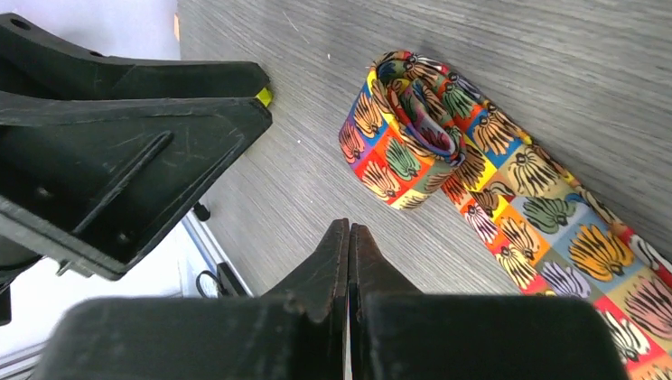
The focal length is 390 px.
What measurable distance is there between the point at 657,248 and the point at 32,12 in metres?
0.568

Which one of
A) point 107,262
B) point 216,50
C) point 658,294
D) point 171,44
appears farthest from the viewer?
point 171,44

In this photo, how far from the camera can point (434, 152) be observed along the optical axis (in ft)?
0.495

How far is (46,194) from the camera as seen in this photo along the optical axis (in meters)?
0.142

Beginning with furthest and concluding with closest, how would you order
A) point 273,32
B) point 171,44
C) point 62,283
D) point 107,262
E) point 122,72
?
point 62,283 > point 171,44 > point 273,32 > point 122,72 > point 107,262

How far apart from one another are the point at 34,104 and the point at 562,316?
161 millimetres

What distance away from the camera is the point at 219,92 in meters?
0.197

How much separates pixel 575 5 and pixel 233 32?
0.282 m

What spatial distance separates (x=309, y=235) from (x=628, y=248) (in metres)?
0.224

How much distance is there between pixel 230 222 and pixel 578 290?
387 millimetres

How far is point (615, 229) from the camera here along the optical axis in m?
0.125

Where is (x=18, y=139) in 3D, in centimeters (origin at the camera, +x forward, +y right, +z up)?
(13.5, -10.6, 1.7)

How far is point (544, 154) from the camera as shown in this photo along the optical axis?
142 millimetres

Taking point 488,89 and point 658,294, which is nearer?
point 658,294

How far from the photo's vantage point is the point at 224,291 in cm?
49.8

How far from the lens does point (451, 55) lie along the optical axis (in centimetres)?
16.8

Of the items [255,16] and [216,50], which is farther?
[216,50]

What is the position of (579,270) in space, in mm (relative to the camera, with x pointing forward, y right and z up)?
(132, 85, -28)

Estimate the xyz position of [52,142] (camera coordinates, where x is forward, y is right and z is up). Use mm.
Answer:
(138, -97, 16)

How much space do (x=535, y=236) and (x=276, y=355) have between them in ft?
0.449

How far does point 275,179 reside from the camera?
1.107ft

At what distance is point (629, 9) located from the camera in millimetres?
112

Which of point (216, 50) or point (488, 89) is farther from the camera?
point (216, 50)
